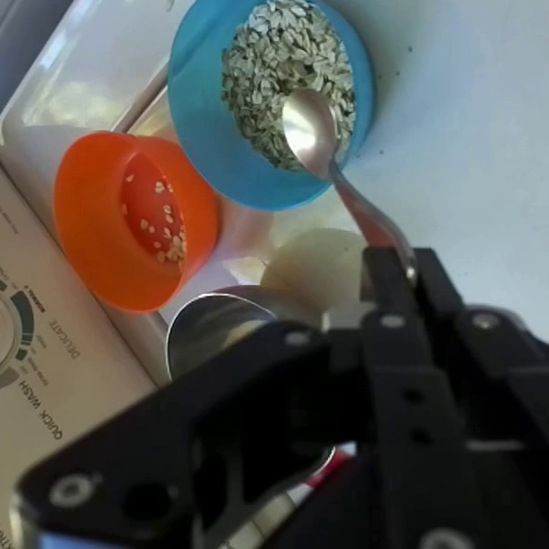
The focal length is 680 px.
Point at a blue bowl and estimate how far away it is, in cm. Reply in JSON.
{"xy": [271, 188], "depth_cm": 37.6}
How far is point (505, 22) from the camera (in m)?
0.318
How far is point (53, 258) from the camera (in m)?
0.511
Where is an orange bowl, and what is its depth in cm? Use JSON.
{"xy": [135, 211], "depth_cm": 48.2}
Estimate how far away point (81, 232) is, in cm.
47.2
